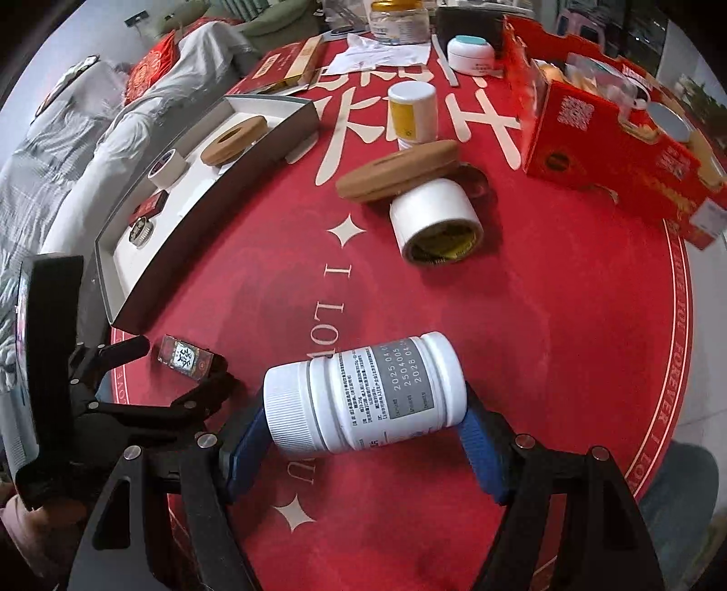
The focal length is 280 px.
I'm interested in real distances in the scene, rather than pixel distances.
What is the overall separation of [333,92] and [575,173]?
29.0 cm

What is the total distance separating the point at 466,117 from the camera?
0.707 feet

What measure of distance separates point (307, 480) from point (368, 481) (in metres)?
0.036

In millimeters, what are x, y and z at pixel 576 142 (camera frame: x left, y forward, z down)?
(-147, 128, -118)

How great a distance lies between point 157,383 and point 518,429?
0.267m

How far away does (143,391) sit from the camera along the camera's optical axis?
7.25 inches

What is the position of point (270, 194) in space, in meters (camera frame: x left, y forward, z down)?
(0.085, 0.222, -0.102)

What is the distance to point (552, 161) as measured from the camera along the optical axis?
0.510 feet

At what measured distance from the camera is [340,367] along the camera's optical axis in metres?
0.091

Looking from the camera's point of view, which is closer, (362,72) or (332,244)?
(332,244)

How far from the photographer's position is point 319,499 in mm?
136

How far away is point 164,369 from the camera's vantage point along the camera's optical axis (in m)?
0.186

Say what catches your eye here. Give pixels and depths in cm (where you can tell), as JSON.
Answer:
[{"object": "red tabletop", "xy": [568, 318], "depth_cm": 14.2}, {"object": "white pill bottle", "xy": [366, 394], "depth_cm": 8.5}, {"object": "red carton", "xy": [614, 150]}, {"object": "yellow-label jar", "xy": [412, 116], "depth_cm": 16.0}]

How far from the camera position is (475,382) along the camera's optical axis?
14.3 cm

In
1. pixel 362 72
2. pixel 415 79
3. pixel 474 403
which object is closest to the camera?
pixel 474 403

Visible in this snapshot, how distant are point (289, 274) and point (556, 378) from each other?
0.609ft

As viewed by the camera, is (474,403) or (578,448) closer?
(474,403)

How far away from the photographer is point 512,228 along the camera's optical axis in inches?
6.64
